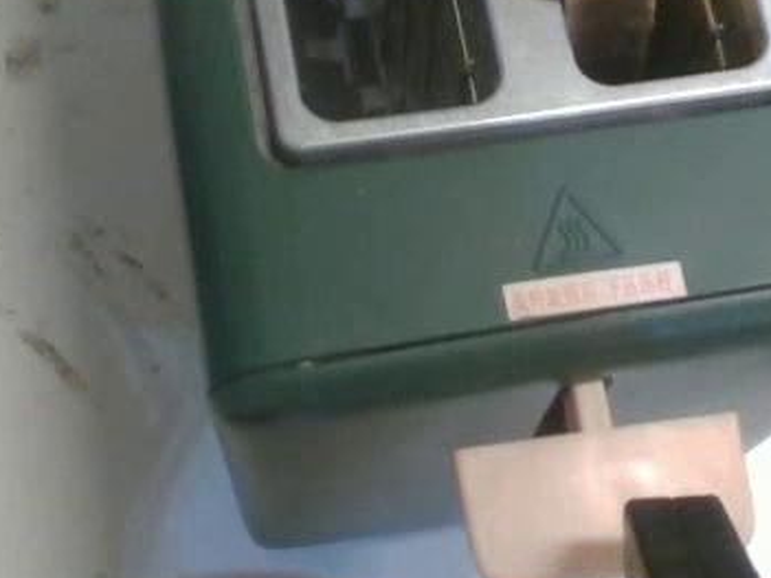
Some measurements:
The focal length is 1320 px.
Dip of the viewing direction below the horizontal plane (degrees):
70
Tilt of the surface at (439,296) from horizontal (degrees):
4
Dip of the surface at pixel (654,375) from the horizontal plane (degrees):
88
